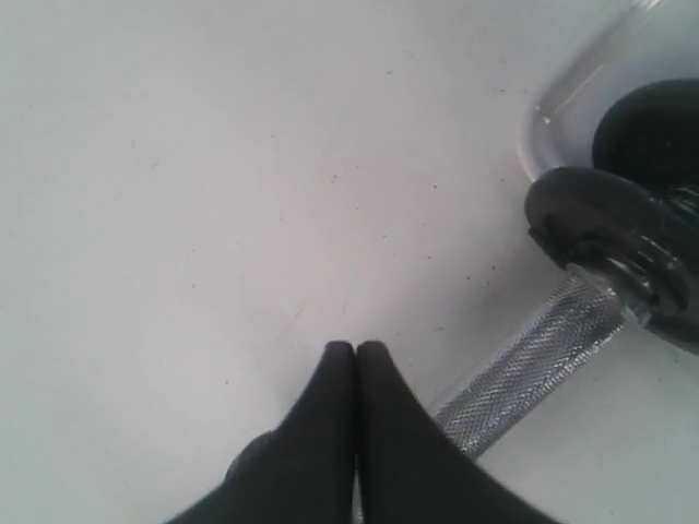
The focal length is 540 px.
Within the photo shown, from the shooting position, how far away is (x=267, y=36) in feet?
0.891

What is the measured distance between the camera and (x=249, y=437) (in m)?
0.263

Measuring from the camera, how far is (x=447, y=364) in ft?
0.837

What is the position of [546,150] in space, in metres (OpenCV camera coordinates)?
(0.087, -0.038, 0.237)

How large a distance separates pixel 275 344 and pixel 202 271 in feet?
0.169

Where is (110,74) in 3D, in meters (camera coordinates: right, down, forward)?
(-0.120, -0.083, 0.275)

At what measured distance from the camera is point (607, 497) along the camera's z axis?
0.243 meters

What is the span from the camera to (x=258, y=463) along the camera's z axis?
73 mm

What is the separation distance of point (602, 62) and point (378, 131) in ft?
0.335

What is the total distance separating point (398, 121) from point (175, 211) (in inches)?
4.69

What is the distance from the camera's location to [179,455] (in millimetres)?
264

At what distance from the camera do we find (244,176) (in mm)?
268

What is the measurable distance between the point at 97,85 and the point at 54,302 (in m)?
0.112

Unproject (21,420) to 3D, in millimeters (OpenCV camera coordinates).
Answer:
(-162, 91, 269)

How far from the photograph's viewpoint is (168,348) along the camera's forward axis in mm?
267

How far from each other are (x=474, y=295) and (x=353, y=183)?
0.259 ft

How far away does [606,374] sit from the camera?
246 millimetres

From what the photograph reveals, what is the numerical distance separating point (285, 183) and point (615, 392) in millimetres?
181
